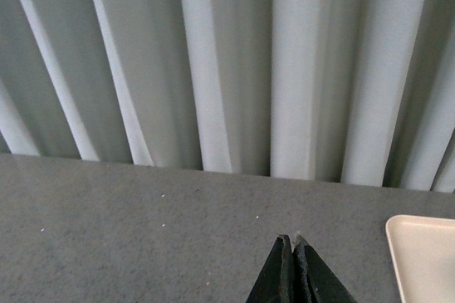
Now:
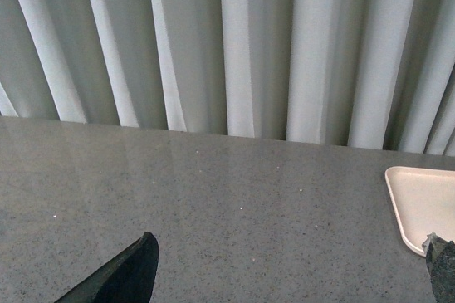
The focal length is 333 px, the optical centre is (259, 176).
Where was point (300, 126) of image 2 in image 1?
[285, 160]
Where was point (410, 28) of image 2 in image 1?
[415, 48]
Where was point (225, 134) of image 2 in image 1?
[199, 168]
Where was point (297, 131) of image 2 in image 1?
[282, 166]
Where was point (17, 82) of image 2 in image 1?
out of view
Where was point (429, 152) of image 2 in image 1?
[437, 189]
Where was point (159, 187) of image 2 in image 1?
[109, 251]
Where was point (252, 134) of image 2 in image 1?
[230, 170]
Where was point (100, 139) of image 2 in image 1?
[51, 179]
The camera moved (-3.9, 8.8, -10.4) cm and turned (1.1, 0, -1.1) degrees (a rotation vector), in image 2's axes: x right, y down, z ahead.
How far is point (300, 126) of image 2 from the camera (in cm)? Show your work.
Match in image 1: (285, 160)
Lens distortion: small
Corrected for the turn = (285, 160) rotated by (-1.1, 0, 1.1) degrees = (285, 167)
Parallax in y = 167 - 126 = 41 px
Pixels from centre = 167 - 176 = -9 px
Depth = (focal length × move down - pixels from centre × move ahead) / parallax = (333 × 8.8 - (-9) × (-10.4)) / 41 = (2930.4 - 93.6) / 41 = 2836.8 / 41 = 69.2 cm
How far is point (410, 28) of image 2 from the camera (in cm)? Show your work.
Match in image 1: (415, 48)
Lens distortion: small
Corrected for the turn = (415, 48) rotated by (-1.1, 0, 1.1) degrees = (416, 58)
Parallax in y = 58 - 28 = 30 px
Pixels from centre = 58 - 176 = -118 px
Depth = (focal length × move down - pixels from centre × move ahead) / parallax = (333 × 8.8 - (-118) × (-10.4)) / 30 = (2930.4 - 1227.2) / 30 = 1703.2 / 30 = 56.8 cm
